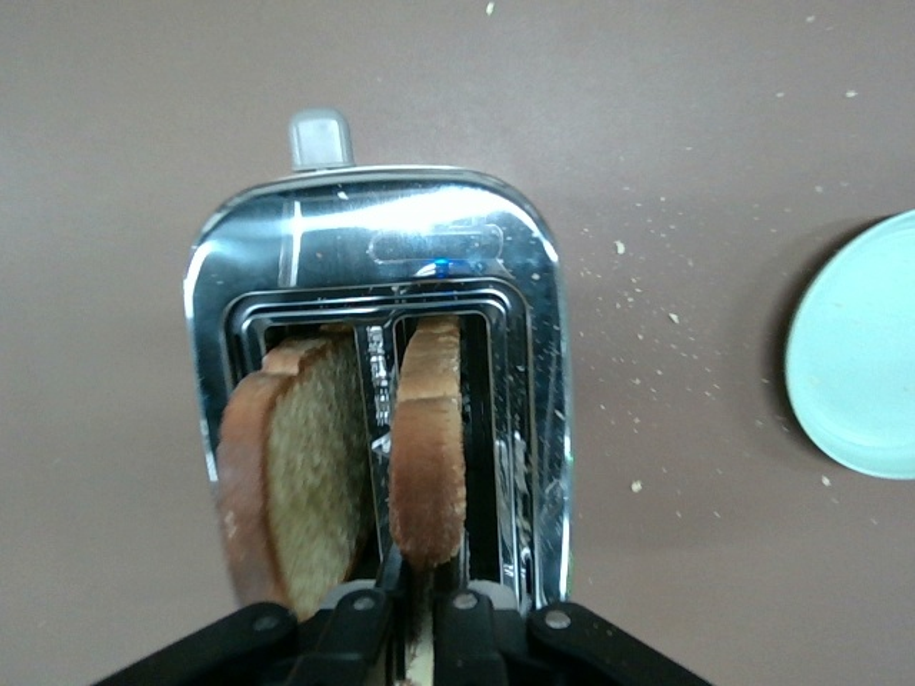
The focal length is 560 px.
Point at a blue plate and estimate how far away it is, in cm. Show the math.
Location: (849, 356)
Edge pixels: (850, 243), (850, 466)
Apparent size = 466 - 243 = 223 px
Actual size: about 16.7 cm
Distance = focal length * actual size / apparent size = 560 * 16.7 / 223 = 41.9 cm
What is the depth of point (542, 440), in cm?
22.6
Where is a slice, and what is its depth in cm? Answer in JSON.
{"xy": [290, 456], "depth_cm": 19.5}
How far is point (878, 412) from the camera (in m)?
0.416
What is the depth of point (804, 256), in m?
0.392
